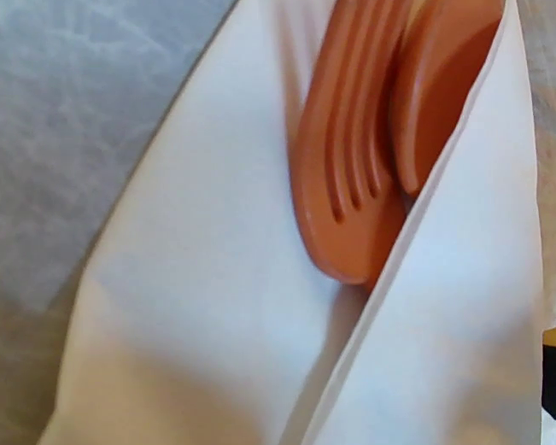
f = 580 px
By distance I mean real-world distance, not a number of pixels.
- distance the spot at column 183, row 64 to the spot at column 519, row 159: 6.9 centimeters
- line length the spot at column 266, row 222 to the spot at column 67, row 86: 3.5 centimeters
- further back: the spot at column 503, row 252 or the spot at column 67, row 86: the spot at column 503, row 252
- distance camera to the spot at column 464, row 55: 9.2 centimeters
- the spot at column 519, row 159 depth: 10.5 centimeters
- est. distance the spot at column 464, row 55 to the spot at column 503, row 252: 3.9 centimeters
- the spot at column 183, row 64 range from camera: 7.2 centimeters
